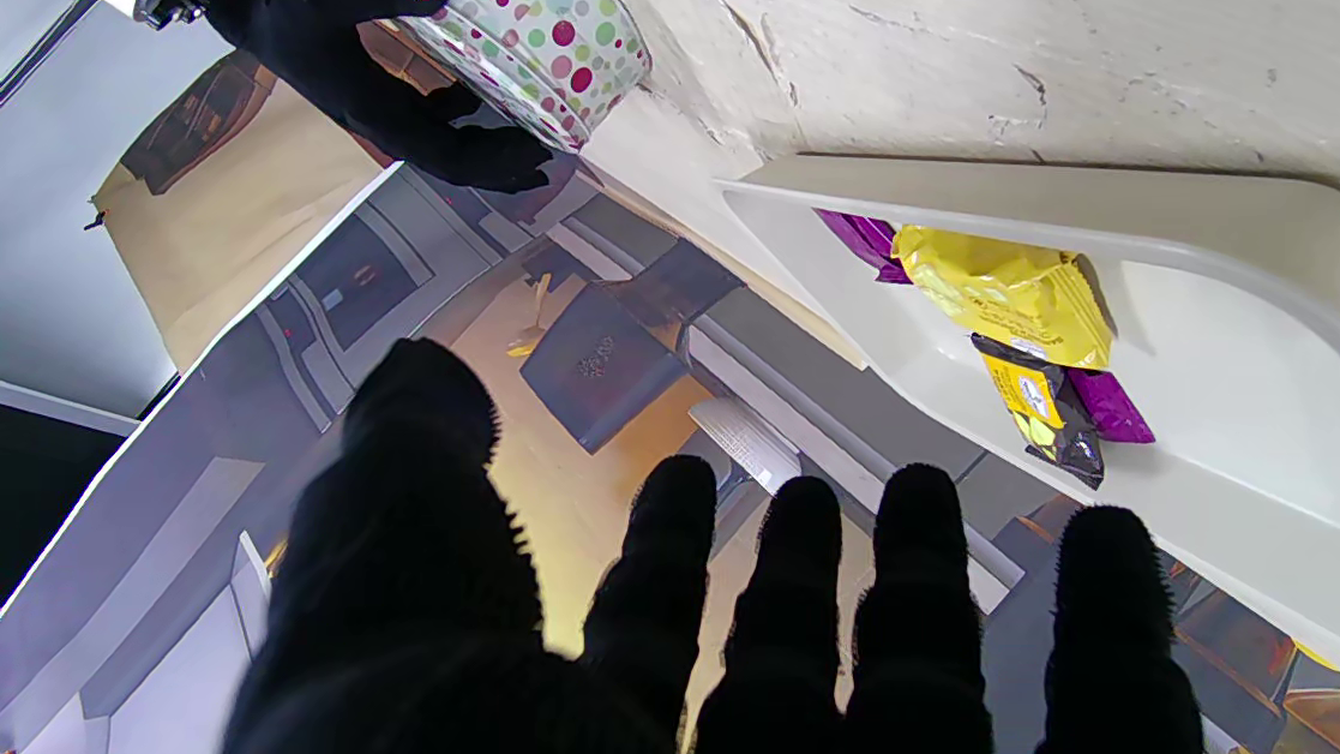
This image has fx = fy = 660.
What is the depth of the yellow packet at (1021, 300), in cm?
23.9
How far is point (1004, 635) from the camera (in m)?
0.472
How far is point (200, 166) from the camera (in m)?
2.699
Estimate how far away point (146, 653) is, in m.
0.813
